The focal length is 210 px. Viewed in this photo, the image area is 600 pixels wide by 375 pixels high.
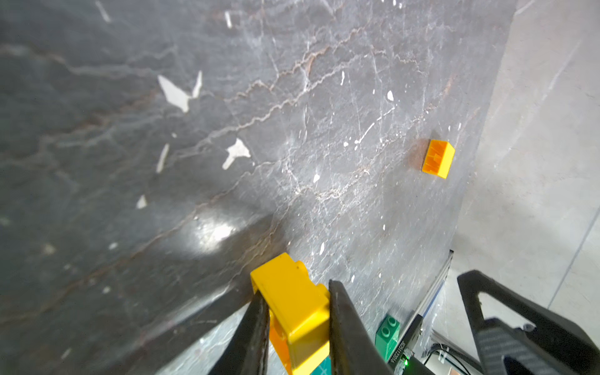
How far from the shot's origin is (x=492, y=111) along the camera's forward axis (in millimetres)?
431

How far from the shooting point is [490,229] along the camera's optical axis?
1.586ft

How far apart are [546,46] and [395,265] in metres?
0.459

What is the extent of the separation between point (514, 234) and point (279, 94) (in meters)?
0.620

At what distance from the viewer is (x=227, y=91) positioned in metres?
0.068

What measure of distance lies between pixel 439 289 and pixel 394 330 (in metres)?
0.360

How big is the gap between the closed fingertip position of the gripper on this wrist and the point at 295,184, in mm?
48

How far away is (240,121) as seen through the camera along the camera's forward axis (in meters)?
0.073

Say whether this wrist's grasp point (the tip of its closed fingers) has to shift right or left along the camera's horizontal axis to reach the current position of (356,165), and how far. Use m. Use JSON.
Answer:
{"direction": "right", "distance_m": 0.035}

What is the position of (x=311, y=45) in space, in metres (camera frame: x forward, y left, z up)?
(0.085, -0.005, 0.051)

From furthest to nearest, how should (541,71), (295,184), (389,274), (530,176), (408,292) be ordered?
(530,176), (541,71), (408,292), (389,274), (295,184)

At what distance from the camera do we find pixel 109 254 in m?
0.057

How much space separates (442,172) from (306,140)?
0.610 feet

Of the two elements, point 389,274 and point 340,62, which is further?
point 389,274

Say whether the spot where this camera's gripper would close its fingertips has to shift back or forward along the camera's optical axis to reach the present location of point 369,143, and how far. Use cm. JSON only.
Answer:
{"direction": "forward", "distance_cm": 3.9}

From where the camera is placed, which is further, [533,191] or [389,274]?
[533,191]

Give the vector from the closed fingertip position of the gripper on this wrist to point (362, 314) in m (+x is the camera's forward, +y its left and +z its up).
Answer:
(0.108, -0.061, -0.072)

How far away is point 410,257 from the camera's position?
0.272m

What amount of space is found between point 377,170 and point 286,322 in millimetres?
113

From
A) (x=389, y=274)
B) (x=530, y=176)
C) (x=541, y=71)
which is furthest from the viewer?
(x=530, y=176)

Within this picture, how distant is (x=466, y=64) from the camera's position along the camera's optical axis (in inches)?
9.11

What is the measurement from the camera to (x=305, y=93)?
0.089 meters

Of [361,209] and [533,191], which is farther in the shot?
[533,191]

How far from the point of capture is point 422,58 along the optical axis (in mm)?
156

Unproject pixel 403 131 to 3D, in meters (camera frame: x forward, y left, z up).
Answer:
(0.164, -0.081, 0.035)

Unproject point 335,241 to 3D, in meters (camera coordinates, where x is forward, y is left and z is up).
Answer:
(0.136, -0.023, -0.038)

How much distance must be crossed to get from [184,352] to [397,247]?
20.9 centimetres
